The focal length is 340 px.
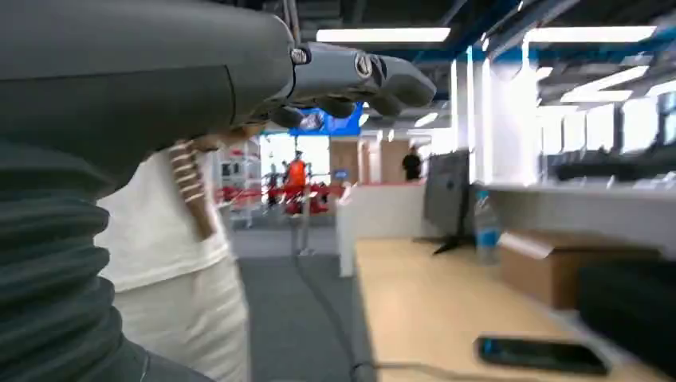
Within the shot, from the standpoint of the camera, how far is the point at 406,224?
153.6 centimetres

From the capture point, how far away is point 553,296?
0.658 meters

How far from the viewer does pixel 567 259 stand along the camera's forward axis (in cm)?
64.7
